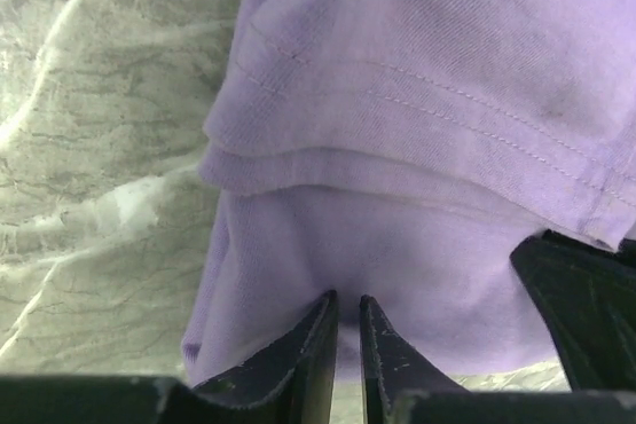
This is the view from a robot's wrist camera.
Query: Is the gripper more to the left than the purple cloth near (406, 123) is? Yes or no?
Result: yes
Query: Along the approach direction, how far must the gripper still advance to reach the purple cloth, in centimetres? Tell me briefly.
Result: 0.9 cm or so.
